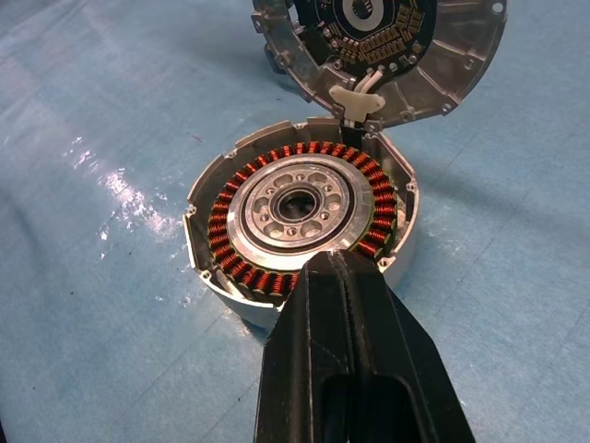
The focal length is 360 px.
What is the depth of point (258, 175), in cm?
16.8
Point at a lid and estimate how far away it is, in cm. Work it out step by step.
Position in the image: (385, 64)
Endpoints: (280, 65), (488, 65)
Size in the image = 488 - 280 = 208 px
Real size: about 8.5 cm
Distance from the camera = focal length * real size / size in the image = 360 * 8.5 / 208 = 14.7 cm
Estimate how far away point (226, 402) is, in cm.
14.3
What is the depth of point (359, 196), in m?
0.148
